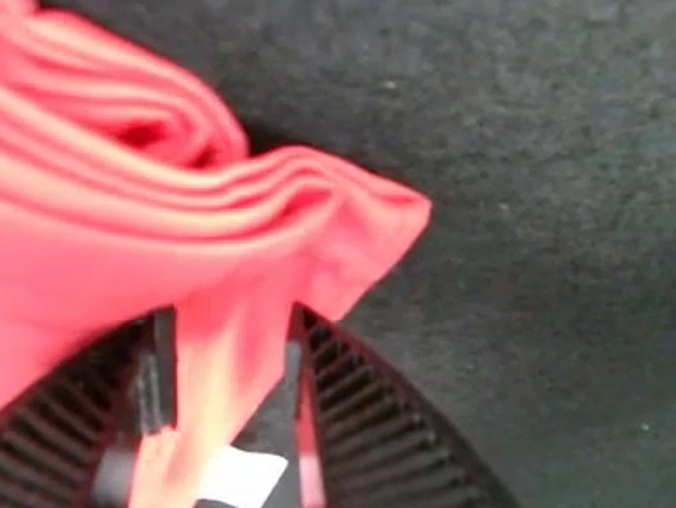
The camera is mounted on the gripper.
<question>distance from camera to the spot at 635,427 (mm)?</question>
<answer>168 mm</answer>
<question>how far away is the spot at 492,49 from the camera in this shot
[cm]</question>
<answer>11.4 cm</answer>
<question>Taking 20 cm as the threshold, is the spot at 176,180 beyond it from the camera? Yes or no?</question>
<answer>No</answer>
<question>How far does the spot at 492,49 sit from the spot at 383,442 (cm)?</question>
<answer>5.7 cm</answer>
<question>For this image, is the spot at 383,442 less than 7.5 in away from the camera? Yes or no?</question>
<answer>Yes</answer>
